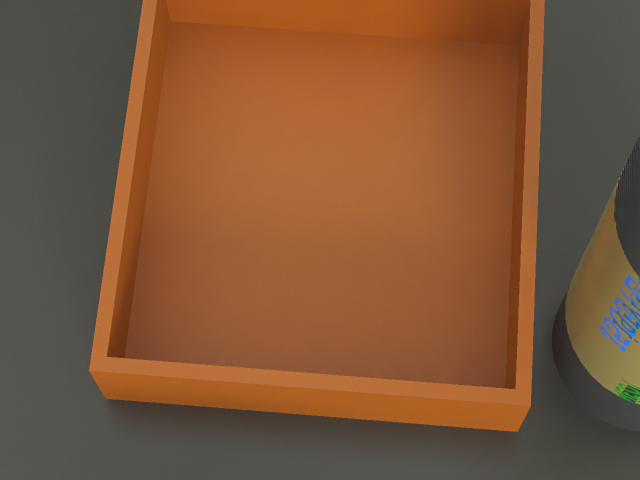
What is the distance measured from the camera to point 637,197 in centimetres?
45.1

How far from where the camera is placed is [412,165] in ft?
2.14

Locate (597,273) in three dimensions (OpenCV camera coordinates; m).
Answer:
(0.099, 0.012, 0.519)

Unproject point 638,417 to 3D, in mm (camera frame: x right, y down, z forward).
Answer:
(130, 72, 592)

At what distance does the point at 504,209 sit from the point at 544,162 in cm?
3.1

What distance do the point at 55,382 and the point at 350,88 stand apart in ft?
0.62

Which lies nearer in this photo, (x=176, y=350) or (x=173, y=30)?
(x=176, y=350)

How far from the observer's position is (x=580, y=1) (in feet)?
2.25

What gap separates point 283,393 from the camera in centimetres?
58.5

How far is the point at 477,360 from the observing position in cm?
62.0

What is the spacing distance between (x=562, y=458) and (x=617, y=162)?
0.456 feet

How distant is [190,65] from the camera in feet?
2.20

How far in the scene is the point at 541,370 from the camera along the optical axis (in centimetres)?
62.1

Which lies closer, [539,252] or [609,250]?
[609,250]

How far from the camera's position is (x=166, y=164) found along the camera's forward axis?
654 millimetres

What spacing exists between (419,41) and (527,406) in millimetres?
192

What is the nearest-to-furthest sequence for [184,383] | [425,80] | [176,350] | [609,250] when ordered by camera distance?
[609,250], [184,383], [176,350], [425,80]

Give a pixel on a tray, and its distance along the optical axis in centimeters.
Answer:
(328, 210), 64.5 centimeters
